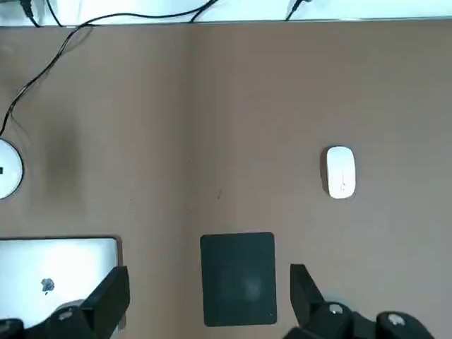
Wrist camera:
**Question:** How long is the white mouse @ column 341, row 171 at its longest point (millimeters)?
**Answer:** Looks like 113 mm.

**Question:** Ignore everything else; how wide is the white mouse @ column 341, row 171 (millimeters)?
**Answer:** That'd be about 61 mm.

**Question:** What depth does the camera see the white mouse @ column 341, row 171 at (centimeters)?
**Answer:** It's about 58 cm away.

